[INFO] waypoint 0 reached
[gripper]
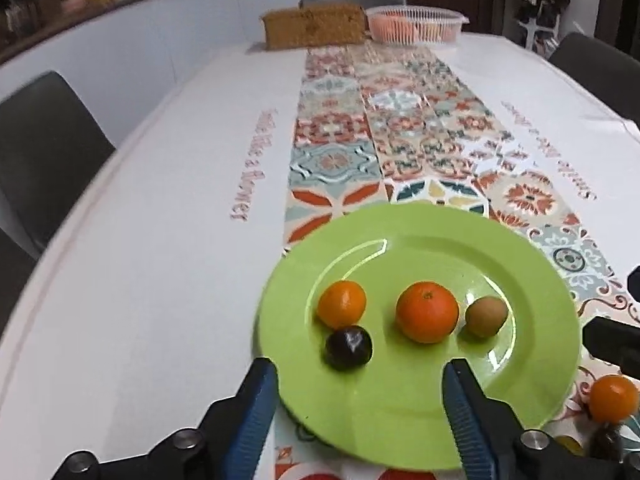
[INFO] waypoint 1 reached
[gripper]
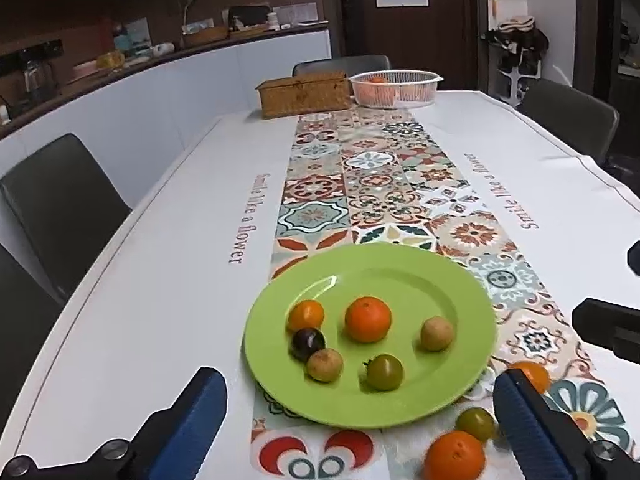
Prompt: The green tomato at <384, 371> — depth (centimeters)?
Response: 27.2

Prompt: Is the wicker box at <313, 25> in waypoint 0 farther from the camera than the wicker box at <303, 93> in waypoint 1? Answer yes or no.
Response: no

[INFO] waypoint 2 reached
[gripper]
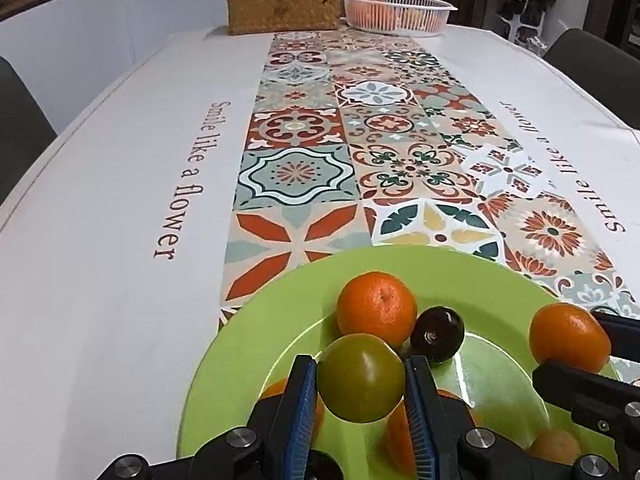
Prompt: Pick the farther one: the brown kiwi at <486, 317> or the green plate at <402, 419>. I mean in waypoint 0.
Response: brown kiwi

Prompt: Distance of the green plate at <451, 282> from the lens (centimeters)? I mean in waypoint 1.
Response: 36.0

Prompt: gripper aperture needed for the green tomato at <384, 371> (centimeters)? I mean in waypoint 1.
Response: 2.9

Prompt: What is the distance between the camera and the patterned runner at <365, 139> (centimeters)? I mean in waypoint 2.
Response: 35.9

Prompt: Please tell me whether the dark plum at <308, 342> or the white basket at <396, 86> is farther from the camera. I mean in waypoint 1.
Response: white basket

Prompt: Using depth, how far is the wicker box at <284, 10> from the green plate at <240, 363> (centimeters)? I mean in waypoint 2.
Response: 79.5

